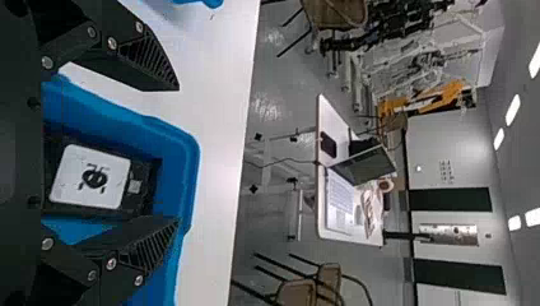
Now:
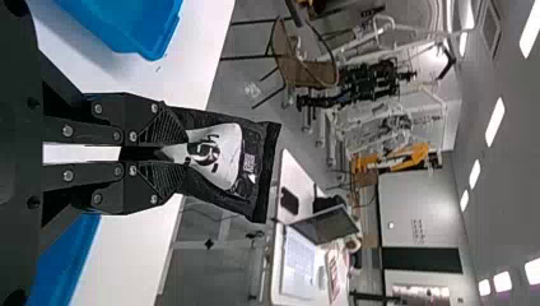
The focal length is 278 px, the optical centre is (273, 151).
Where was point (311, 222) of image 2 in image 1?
[350, 164]
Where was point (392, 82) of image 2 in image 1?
[426, 14]
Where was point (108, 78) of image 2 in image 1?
[173, 28]
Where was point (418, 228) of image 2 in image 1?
[446, 170]
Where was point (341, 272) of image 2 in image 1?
[376, 211]
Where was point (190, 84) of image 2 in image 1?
[238, 31]
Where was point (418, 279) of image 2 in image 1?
[445, 219]
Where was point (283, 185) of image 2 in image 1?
[322, 129]
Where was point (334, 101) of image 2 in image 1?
[360, 42]
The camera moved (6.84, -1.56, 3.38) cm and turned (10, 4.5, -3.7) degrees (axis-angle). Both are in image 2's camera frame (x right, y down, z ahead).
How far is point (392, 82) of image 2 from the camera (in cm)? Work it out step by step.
Same point in image 1: (426, 14)
Lens distortion: small
Without the rotation = (426, 14) rotated by (-10, -4.5, 3.7) degrees = (396, 82)
Parallax in x = 396 − 392 = 4 px, too small to triangulate
Depth by eye ≈ 296.5 cm
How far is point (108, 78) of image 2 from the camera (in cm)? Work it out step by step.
Same point in image 1: (173, 28)
Lens distortion: small
Without the rotation = (173, 28) rotated by (-10, -4.5, 3.7) degrees = (161, 73)
Parallax in x = 161 − 108 = 53 px
Pixels from centre = 161 − 273 = -112 px
Depth = (focal length × move right − pixels from centre × move ahead) / parallax = (278 × 6.84 − (-112) × 3.38) / 53 = (1901.52 − (-378.56)) / 53 = 2280.08 / 53 = 43.0 cm
